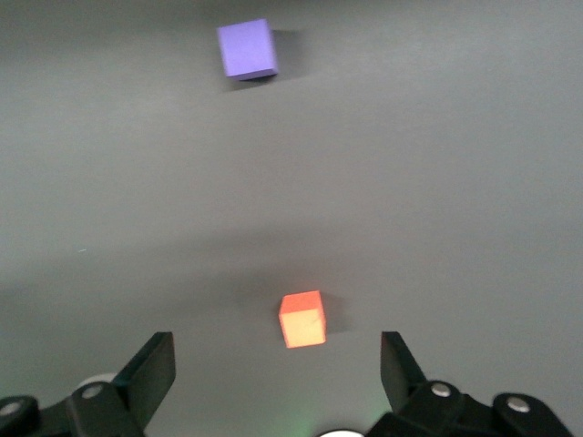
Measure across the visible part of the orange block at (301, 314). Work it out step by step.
Physical span ≈ 8.4 cm
Edges: (298, 293), (306, 345)
Span in the image = √((306 − 298)² + (345 − 293)²) = 53 px
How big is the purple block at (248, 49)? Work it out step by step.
Physical span ≈ 6.8 cm
Edges: (221, 55), (273, 45)
Span in the image = √((273 − 221)² + (55 − 45)²) = 53 px
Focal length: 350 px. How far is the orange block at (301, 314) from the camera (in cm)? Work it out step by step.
Depth = focal length × physical span / span in the image = 350 × 8.4 / 53 = 55.5 cm
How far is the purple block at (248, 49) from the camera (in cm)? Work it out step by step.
Depth = focal length × physical span / span in the image = 350 × 6.8 / 53 = 44.9 cm
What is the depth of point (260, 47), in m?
0.45
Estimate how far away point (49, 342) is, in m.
0.67
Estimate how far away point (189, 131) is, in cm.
54.1
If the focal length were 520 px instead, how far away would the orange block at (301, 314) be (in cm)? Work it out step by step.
Depth = focal length × physical span / span in the image = 520 × 8.4 / 53 = 82.4 cm
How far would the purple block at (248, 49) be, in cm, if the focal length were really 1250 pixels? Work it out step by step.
Depth = focal length × physical span / span in the image = 1250 × 6.8 / 53 = 160.4 cm
